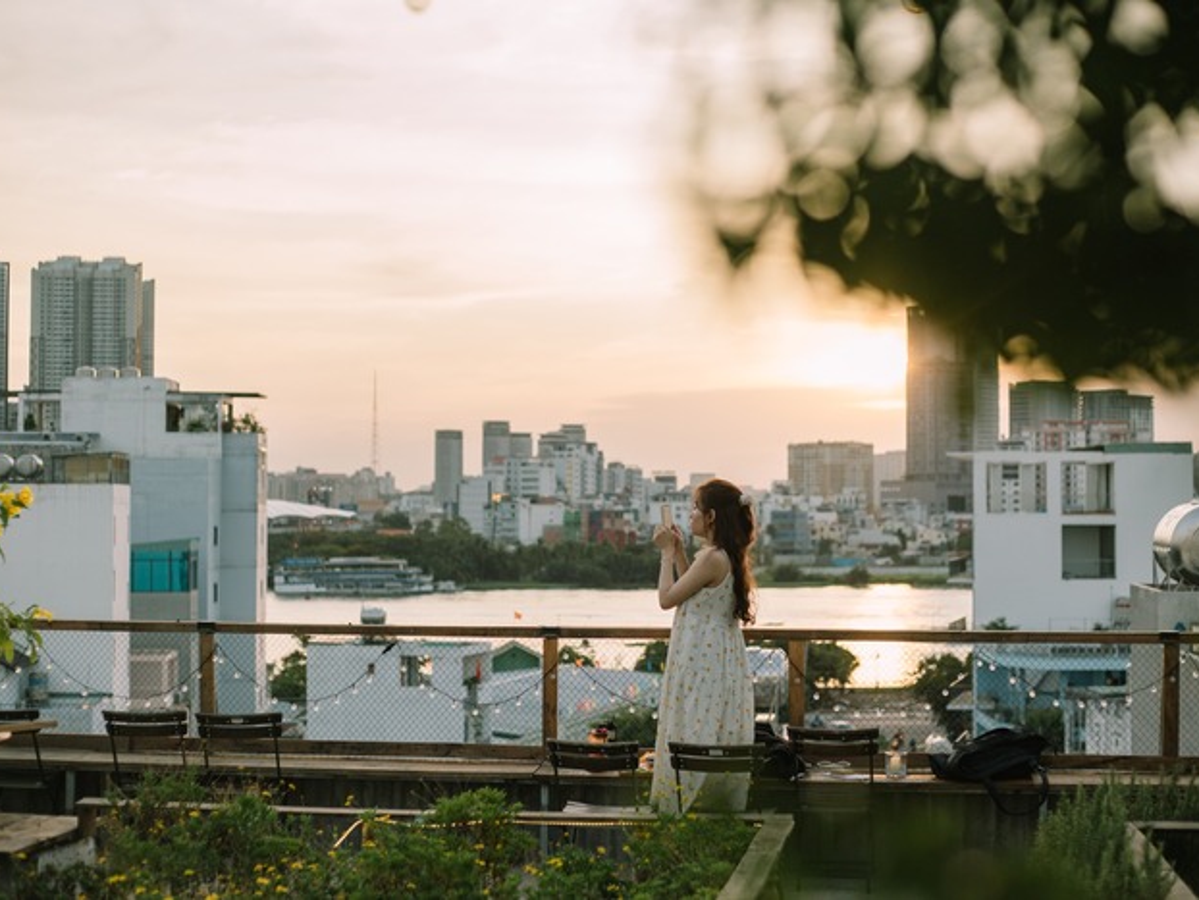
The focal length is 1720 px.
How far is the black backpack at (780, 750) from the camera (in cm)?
674.2
